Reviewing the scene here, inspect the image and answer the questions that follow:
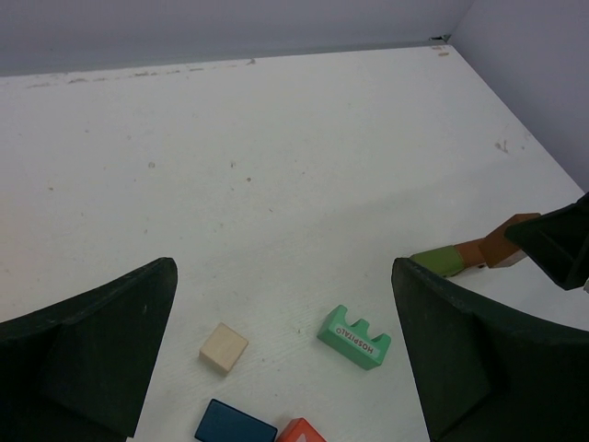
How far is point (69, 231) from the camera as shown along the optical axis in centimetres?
33.7

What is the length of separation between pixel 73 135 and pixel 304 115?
285mm

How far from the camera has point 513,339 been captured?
0.069 m

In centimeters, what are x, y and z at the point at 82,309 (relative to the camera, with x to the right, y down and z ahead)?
(-5.4, 2.1, 8.9)

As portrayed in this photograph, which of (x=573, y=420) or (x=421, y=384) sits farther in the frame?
(x=421, y=384)

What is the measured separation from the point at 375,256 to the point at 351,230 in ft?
0.135

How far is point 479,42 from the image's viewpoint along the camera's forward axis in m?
0.722

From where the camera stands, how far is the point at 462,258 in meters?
0.412

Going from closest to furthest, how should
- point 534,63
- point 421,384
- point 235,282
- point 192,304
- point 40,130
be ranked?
point 421,384 → point 192,304 → point 235,282 → point 40,130 → point 534,63

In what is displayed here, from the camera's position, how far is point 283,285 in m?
0.368

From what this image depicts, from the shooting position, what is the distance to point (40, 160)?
36.5cm

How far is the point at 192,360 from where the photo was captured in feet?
1.019

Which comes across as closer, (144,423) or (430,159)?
(144,423)

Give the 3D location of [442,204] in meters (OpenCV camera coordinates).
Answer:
(0.195, -0.026, 0.493)

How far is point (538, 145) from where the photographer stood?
0.630m

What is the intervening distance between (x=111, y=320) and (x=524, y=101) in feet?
2.576

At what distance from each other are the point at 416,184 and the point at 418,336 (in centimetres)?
41.0

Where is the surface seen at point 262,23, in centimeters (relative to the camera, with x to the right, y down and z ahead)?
(-5.8, -30.8, 54.7)

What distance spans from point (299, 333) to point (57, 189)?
281mm

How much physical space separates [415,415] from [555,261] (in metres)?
0.189

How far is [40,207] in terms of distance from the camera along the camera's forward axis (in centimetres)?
34.2

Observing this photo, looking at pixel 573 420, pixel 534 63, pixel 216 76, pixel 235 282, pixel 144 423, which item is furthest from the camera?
pixel 534 63

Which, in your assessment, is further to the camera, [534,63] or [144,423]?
[534,63]
